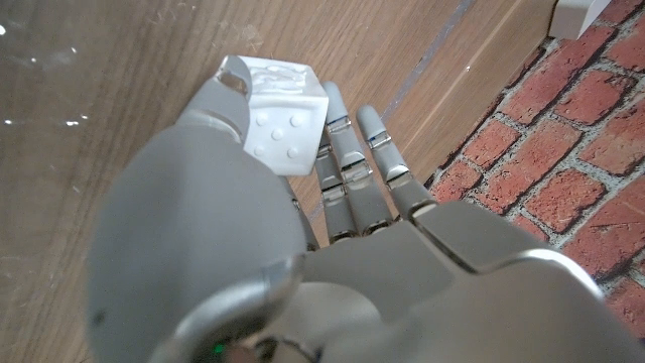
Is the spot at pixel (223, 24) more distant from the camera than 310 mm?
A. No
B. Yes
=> A
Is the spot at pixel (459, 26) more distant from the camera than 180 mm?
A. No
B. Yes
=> B
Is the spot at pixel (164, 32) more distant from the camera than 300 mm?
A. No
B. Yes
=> A
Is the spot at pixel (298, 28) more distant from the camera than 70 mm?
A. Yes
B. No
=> A
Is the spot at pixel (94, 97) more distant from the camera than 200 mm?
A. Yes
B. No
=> B
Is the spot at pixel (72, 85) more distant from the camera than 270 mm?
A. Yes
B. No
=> B
